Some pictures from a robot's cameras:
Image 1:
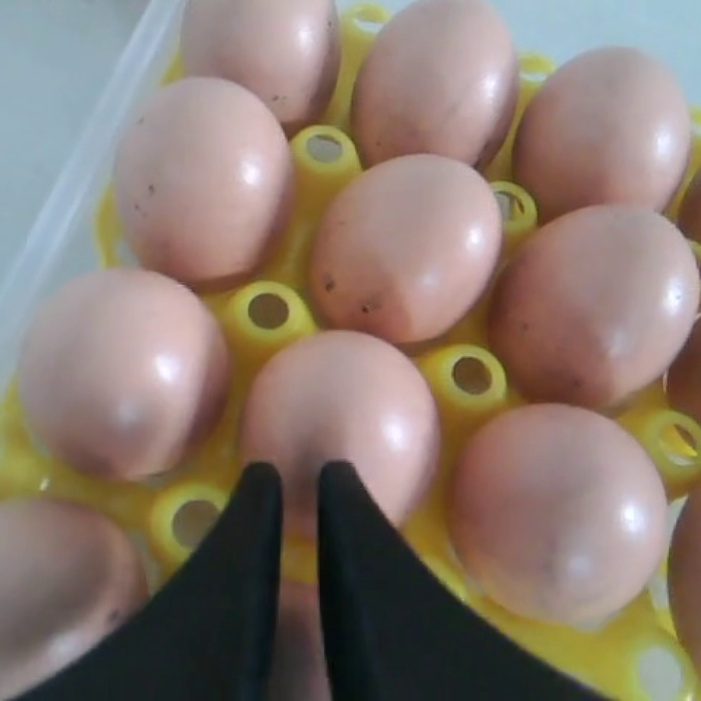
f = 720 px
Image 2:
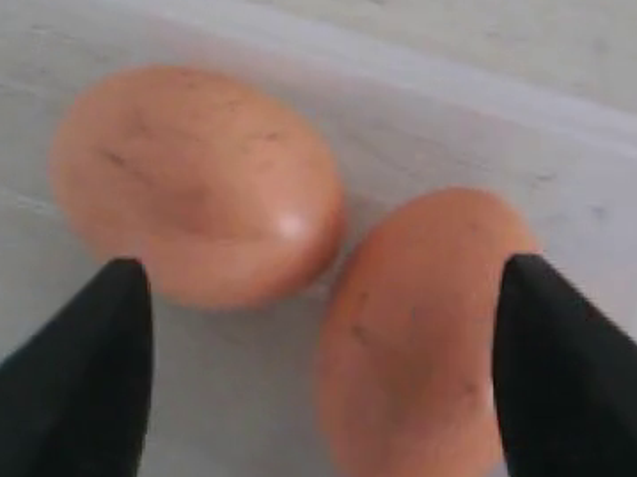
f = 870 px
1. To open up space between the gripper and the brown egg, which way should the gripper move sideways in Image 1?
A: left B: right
B
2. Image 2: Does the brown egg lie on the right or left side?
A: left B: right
A
